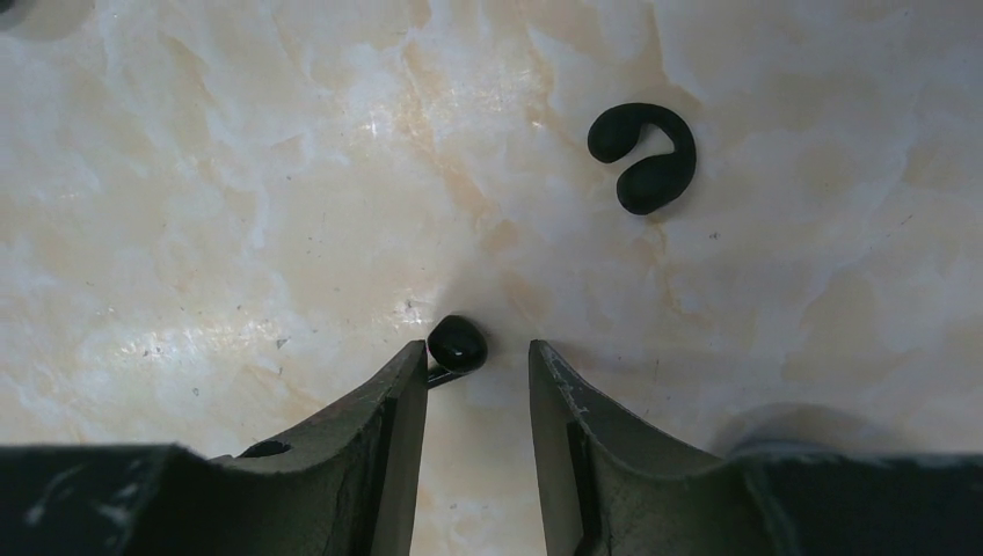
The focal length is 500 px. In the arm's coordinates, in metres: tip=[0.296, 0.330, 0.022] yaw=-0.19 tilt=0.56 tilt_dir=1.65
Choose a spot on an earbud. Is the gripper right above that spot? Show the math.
Earbud: at (653, 182)
Going straight down, the gripper lands at: (478, 350)
Gap right in the picture ≈ 0.044 m
Gap up in the picture ≈ 0.052 m
Picture right, in the arm's axes = (cos(yaw), sin(yaw)) = (cos(-0.19), sin(-0.19)) = (0.982, -0.189)
Picture up, in the arm's axes = (-sin(yaw), cos(yaw)) = (0.189, 0.982)
Move = gap right × picture right + gap up × picture up = 0.044 × (0.982, -0.189) + 0.052 × (0.189, 0.982) = (0.053, 0.043) m
New position = tip + move = (0.296, 0.330) + (0.053, 0.043) = (0.349, 0.373) m
Length of the move = √(0.053² + 0.043²) = 0.068 m
Lined up (within 0.02 m)? 0.068 ≥ 0.02, so no
